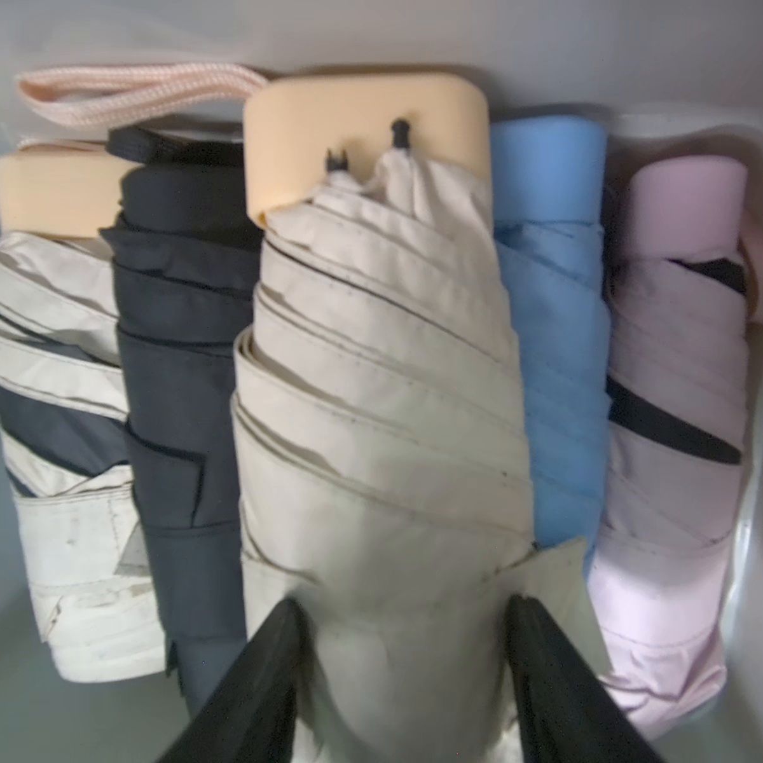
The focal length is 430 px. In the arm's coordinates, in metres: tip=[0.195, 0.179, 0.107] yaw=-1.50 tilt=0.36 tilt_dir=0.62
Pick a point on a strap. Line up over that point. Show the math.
Strap: pixel (130, 93)
Going straight down, the gripper lands at: (407, 620)
Error right in the picture ≈ -0.066 m
Error up in the picture ≈ 0.108 m
Picture right, in the arm's axes = (cos(yaw), sin(yaw)) = (cos(-1.50), sin(-1.50)) = (0.071, -0.997)
Picture up, in the arm's axes = (-sin(yaw), cos(yaw)) = (0.997, 0.071)
Move = error right * picture right + error up * picture up = -0.066 * (0.071, -0.997) + 0.108 * (0.997, 0.071) = (0.103, 0.073) m
Goal = tip + move = (0.195, 0.179) + (0.103, 0.073) = (0.298, 0.252) m
Distance to move = sqrt(0.103^2 + 0.073^2) = 0.126 m
Lined up before moving (within 0.02 m)? 0.126 >= 0.02, so no
